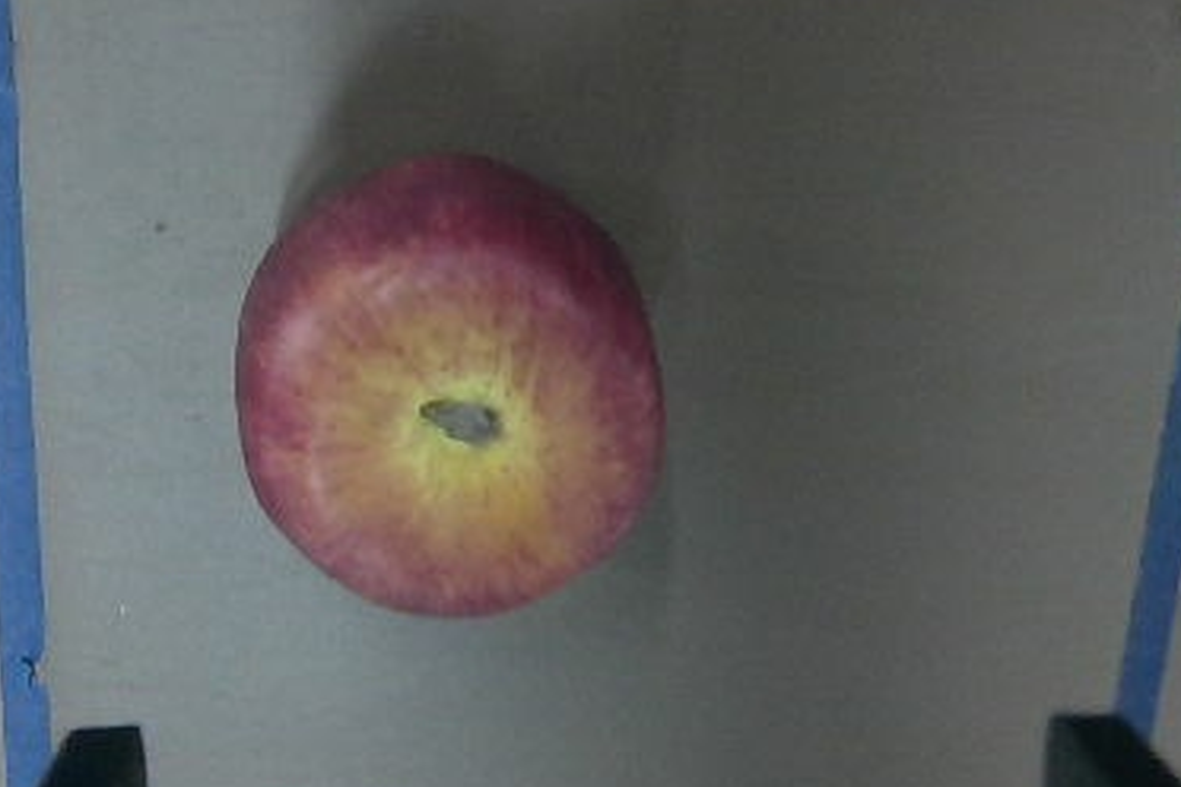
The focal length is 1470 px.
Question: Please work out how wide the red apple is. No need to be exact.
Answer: About 67 mm.

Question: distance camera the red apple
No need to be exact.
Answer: About 227 mm.

